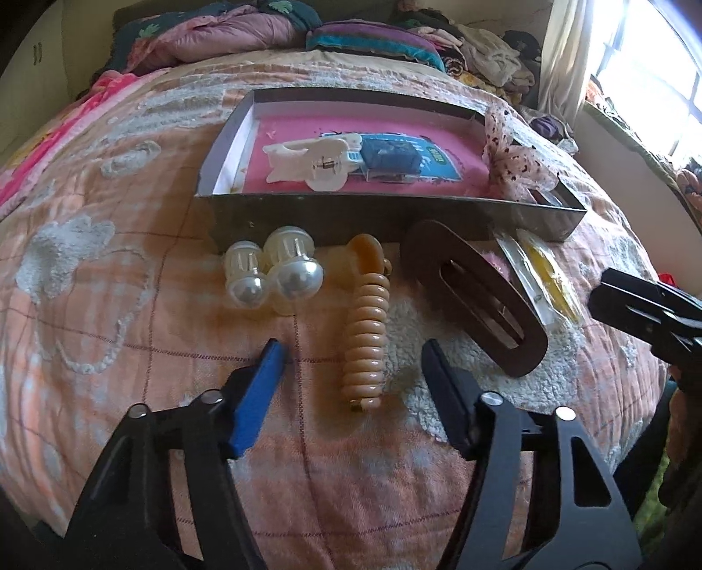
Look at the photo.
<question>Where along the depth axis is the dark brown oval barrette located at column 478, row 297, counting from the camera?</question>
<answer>About 12.3 centimetres.</answer>
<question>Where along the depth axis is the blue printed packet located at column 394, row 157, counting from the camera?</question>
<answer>About 18.3 centimetres.</answer>
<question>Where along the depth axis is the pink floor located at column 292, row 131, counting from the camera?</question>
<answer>About 24.1 centimetres.</answer>
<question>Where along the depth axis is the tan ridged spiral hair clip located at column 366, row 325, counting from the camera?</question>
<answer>About 11.4 centimetres.</answer>
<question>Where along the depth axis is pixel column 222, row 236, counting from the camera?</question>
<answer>About 13.0 centimetres.</answer>
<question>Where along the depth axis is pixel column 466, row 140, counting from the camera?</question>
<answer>About 29.4 centimetres.</answer>
